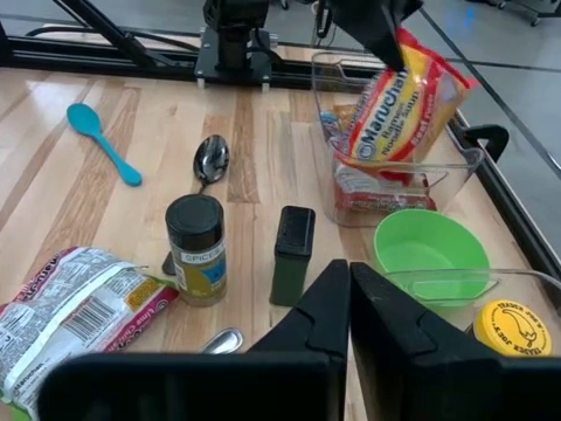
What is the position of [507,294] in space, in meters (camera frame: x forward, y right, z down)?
(0.394, 0.250, 0.092)

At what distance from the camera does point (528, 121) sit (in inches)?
97.24

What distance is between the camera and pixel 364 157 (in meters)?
0.389

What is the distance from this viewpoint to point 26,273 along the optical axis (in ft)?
1.235

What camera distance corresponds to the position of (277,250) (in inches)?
12.36

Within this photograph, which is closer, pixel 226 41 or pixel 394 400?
pixel 394 400

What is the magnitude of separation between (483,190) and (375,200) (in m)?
0.211

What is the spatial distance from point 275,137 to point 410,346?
0.525 m

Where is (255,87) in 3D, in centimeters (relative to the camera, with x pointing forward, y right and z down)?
(66.4, -4.2, -21.3)

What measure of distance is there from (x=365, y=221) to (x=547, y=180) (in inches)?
83.52

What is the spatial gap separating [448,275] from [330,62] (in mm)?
412

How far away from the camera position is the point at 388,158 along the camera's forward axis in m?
0.383

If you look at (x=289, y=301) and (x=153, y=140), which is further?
(x=153, y=140)

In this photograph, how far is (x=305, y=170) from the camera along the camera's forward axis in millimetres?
519

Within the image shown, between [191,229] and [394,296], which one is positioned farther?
[191,229]

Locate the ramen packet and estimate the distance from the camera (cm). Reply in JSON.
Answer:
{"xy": [406, 103], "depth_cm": 35.7}

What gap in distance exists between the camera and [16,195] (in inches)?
17.55

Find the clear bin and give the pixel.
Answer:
(451, 178)

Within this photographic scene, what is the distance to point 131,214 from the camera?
43.8cm
